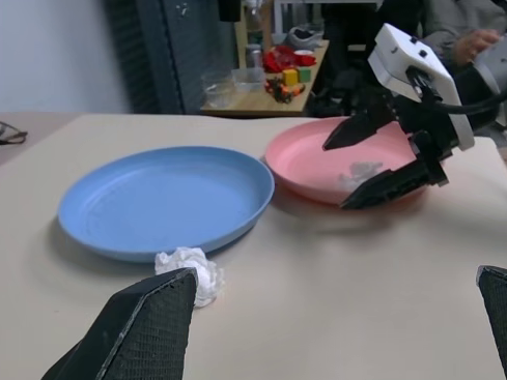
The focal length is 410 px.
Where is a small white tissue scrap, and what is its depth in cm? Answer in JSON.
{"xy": [186, 257], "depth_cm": 29.8}
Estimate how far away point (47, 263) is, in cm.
33.7
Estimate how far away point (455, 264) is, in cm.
32.5
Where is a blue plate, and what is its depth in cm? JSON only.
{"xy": [148, 203], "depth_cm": 40.1}
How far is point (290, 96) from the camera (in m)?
1.284
